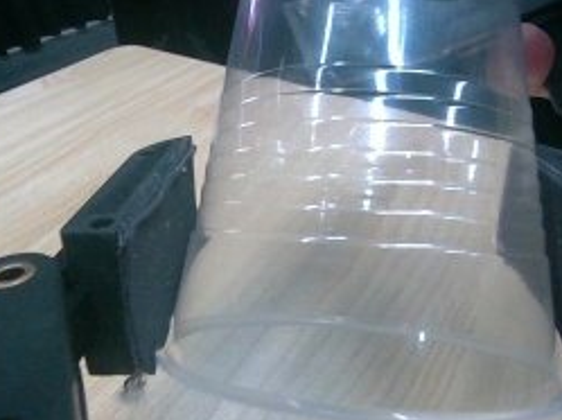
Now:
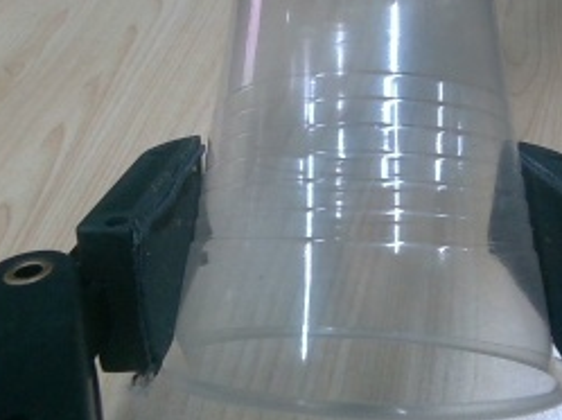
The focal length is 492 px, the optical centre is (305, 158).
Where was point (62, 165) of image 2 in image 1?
hidden
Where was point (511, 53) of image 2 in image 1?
out of view
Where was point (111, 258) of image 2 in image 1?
on the gripper
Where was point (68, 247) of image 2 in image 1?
hidden
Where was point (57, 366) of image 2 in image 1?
on the gripper
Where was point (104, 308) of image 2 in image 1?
on the gripper
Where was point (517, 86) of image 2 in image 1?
out of view
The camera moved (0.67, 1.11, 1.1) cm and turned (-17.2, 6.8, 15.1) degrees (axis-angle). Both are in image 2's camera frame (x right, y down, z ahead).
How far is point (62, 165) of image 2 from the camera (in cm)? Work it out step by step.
Match in image 1: hidden, so can't triangulate
Depth by eye ≈ 24.0 cm
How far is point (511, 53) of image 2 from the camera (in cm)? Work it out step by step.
Match in image 1: out of view, so can't triangulate
Depth by eye ≈ 25.1 cm
